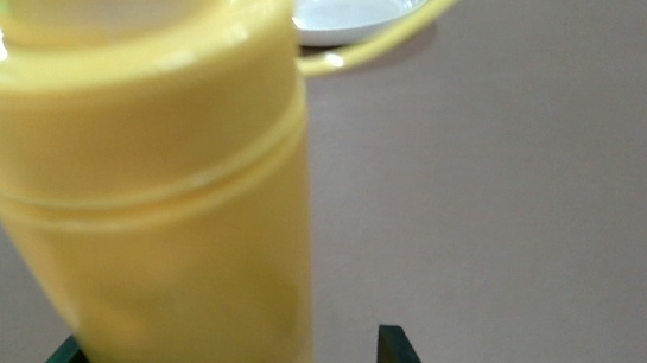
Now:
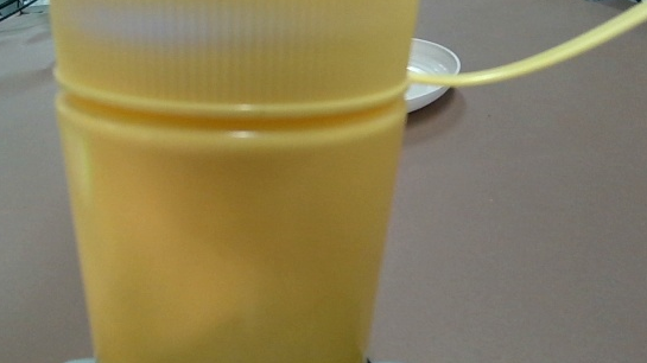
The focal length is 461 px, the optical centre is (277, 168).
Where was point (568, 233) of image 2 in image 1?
[542, 137]
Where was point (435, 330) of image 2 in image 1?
[429, 227]
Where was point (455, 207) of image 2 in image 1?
[437, 119]
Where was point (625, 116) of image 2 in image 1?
[587, 32]
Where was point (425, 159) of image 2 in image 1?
[404, 78]
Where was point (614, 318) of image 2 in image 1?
[587, 205]
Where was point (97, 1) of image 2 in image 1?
moved
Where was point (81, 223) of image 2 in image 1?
moved
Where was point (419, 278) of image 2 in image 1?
[410, 184]
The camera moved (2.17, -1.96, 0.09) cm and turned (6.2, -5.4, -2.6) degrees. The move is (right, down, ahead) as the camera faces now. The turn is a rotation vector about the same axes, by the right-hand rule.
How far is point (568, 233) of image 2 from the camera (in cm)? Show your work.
Same point in image 1: (542, 137)
Lens distortion: small
Without the rotation = (542, 137) rotated by (-6.2, 5.4, 2.6) degrees = (603, 200)
Parallax in x = 603 - 568 = 35 px
Pixels from centre = 603 - 277 = 326 px
Depth = (focal length · move right - pixels from centre · move ahead) / parallax = (461 · 2.17 - 326 · 0.09) / 35 = (1000.37 - 29.34) / 35 = 971.03 / 35 = 27.7 cm
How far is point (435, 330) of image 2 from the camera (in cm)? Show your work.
Same point in image 1: (429, 227)
Lens distortion: small
Without the rotation = (429, 227) rotated by (-6.2, 5.4, 2.6) degrees = (479, 290)
Parallax in x = 479 - 435 = 44 px
Pixels from centre = 479 - 277 = 202 px
Depth = (focal length · move right - pixels from centre · move ahead) / parallax = (461 · 2.17 - 202 · 0.09) / 44 = (1000.37 - 18.18) / 44 = 982.19 / 44 = 22.3 cm
